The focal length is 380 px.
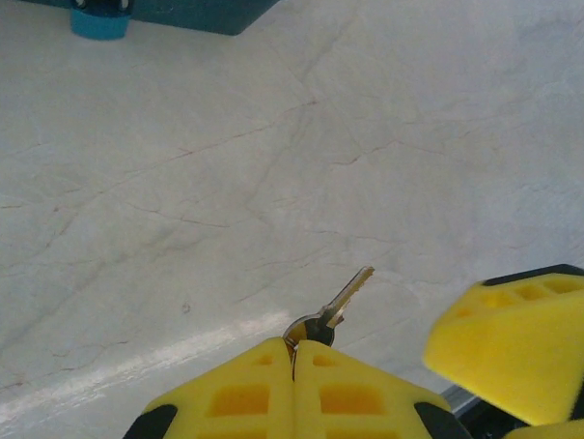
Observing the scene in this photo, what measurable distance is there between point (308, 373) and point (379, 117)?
0.848 feet

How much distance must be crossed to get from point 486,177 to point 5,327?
0.40 metres

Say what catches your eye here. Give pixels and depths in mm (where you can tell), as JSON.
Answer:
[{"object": "dark teal mat", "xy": [209, 3], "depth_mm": 183}, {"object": "small silver key", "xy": [341, 299]}, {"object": "blue padlock", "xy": [100, 13], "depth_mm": 171}]

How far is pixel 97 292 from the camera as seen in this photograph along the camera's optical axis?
0.20 m

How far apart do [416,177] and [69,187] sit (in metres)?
0.26

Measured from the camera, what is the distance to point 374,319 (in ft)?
1.03

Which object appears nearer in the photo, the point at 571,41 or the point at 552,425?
the point at 552,425

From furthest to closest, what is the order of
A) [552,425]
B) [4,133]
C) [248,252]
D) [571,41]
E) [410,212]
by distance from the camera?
[571,41] → [410,212] → [248,252] → [4,133] → [552,425]

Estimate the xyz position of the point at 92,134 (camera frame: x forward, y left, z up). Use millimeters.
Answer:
(196, 104, 44)

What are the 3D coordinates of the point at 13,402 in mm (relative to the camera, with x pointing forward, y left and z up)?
(188, 140, -92)

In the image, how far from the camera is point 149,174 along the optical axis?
0.698 ft

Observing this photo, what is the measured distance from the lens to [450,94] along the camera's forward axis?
13.35 inches

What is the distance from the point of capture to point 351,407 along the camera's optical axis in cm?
7.3

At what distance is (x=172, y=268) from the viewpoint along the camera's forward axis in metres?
0.22

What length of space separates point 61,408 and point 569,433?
225 millimetres

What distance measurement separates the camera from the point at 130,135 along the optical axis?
20.6 cm

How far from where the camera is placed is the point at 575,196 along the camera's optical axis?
482 mm

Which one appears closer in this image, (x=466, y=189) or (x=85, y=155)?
(x=85, y=155)
